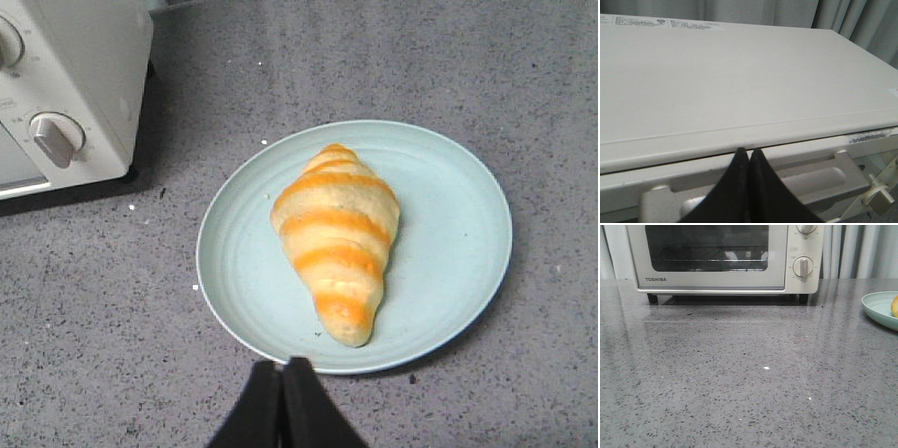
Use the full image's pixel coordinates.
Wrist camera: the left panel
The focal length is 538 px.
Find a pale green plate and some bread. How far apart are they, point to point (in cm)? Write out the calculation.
Pale green plate: pixel (461, 231), depth ≈ 35.5 cm
Bread: pixel (340, 241), depth ≈ 32.4 cm
Offset across the image ≈ 8.3 cm
Depth offset = 35.5 − 32.4 = 3.1 cm
Distance = √(offset across the image² + depth offset²) = √(8.3² + 3.1²) = 8.9 cm
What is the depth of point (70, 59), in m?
0.353
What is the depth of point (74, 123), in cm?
37.6
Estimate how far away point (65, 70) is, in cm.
34.6
